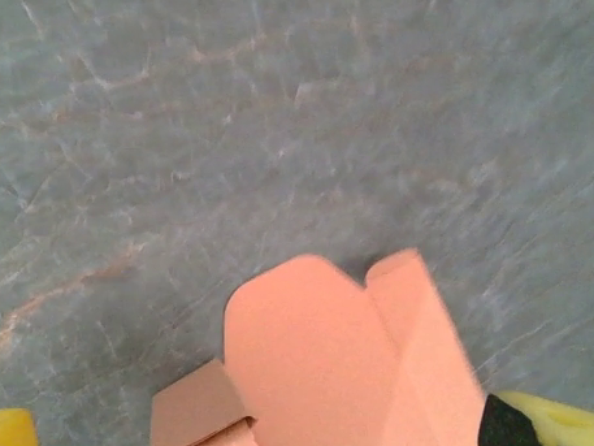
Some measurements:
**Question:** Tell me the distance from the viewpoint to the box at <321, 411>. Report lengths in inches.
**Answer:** ~11.9 in.

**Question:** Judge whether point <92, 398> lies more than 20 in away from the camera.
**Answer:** No.

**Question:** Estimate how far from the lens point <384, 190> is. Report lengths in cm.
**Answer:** ~33.6 cm.

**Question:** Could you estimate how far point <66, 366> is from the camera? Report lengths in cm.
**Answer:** ~25.7 cm.

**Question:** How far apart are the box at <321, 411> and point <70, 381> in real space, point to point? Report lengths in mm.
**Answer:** ~144 mm.

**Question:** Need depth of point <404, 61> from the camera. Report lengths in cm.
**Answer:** ~35.4 cm.

